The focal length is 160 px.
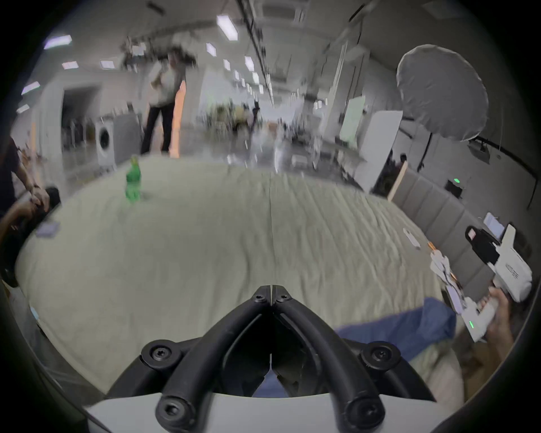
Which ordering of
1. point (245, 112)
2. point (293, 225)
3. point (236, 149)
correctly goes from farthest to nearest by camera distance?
point (245, 112) → point (236, 149) → point (293, 225)

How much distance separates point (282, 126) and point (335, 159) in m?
3.03

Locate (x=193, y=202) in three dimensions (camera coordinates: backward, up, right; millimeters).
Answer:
(-509, 49, -266)

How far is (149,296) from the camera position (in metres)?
0.22

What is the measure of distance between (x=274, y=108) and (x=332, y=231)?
7.15 metres

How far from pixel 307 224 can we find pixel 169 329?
1.623 ft

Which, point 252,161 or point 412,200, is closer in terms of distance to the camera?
point 412,200

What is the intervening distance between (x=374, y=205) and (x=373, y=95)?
679.6 cm

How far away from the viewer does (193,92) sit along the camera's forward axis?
4.82 metres

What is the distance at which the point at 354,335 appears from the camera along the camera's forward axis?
245mm

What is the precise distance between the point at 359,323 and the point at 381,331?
0.07 meters

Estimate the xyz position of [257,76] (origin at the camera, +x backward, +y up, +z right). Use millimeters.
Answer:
(-5119, 6001, -563)

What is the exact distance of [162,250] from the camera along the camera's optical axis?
0.32 metres

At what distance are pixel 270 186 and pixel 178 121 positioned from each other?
7333 mm

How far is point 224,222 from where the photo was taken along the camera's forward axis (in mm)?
460

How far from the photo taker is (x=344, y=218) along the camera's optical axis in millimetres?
652

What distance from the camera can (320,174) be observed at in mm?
3189

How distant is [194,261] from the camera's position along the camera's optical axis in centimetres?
32.2

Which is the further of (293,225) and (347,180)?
(347,180)

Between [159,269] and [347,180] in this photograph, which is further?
[347,180]

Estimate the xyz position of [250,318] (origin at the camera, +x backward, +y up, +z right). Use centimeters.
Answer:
(-7.3, -5.3, -1.1)

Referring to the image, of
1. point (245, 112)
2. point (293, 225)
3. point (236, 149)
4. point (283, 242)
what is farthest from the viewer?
point (245, 112)

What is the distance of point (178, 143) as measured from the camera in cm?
344.7
